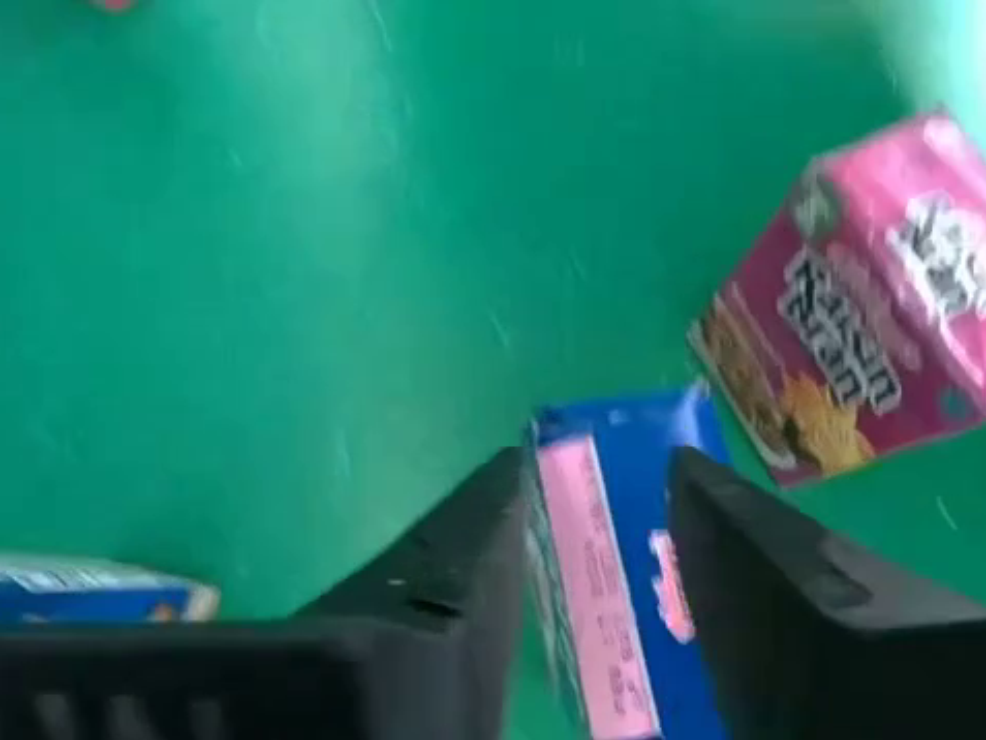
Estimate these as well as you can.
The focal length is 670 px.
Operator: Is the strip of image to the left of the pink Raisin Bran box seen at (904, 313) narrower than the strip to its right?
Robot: no
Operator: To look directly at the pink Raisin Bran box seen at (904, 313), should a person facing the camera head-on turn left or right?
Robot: left
